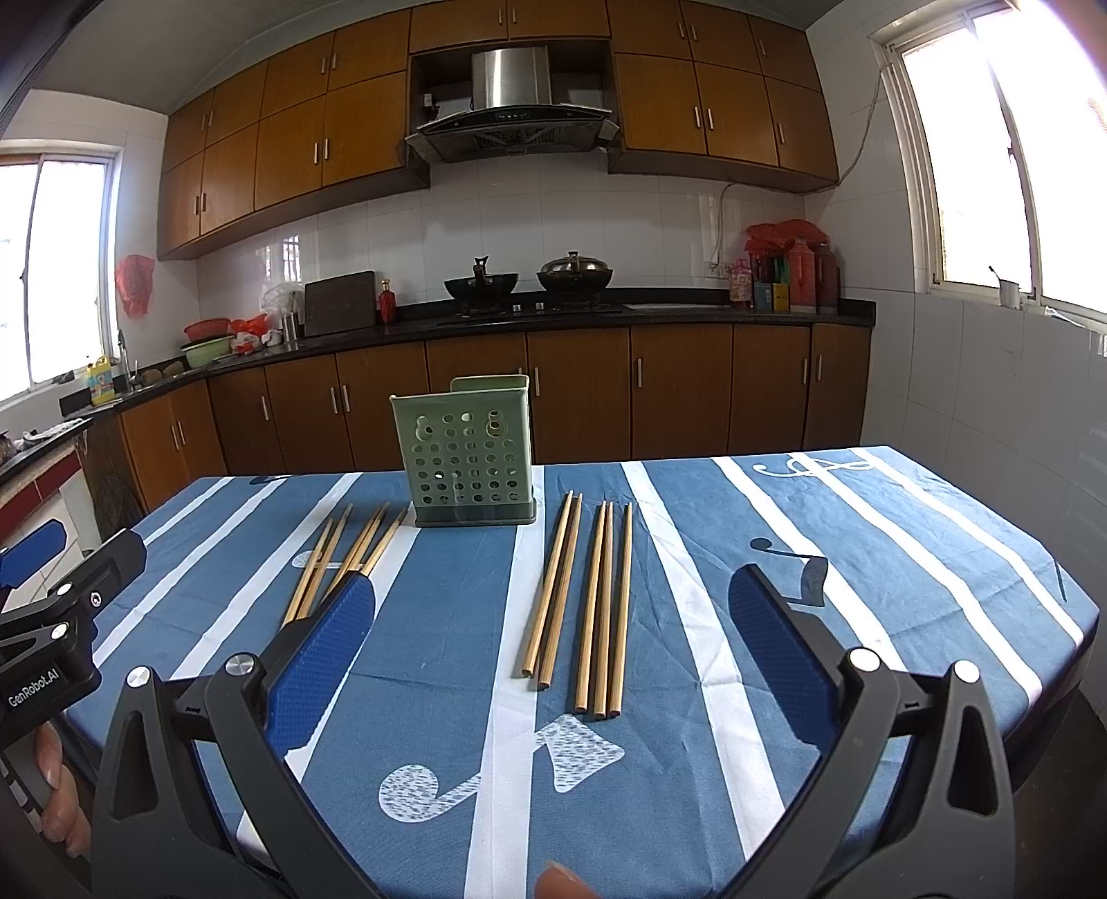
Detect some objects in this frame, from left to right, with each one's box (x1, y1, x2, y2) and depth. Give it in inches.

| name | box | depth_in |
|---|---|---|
| red plastic bag | [230, 313, 267, 337] | 73.6 |
| black cutting board | [304, 270, 376, 337] | 74.8 |
| red bottle | [378, 279, 396, 324] | 74.4 |
| green plastic basket | [390, 375, 536, 526] | 16.1 |
| stainless steel range hood | [405, 46, 619, 163] | 50.8 |
| black wok | [444, 273, 519, 305] | 63.4 |
| wooden chopstick | [521, 491, 573, 677] | 9.9 |
| wooden chopstick | [538, 494, 583, 689] | 9.7 |
| black wok | [538, 269, 613, 295] | 64.3 |
| wooden chopstick | [592, 503, 614, 717] | 11.3 |
| red plastic bag | [746, 219, 828, 251] | 66.7 |
| red plastic jug | [787, 237, 816, 313] | 61.3 |

